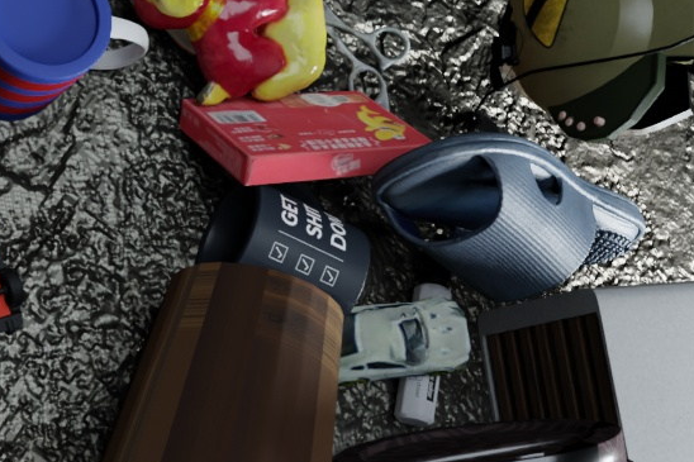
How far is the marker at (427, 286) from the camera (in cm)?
75.3
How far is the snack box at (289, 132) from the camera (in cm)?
71.3
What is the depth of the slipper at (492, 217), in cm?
74.3
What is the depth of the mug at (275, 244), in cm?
69.6
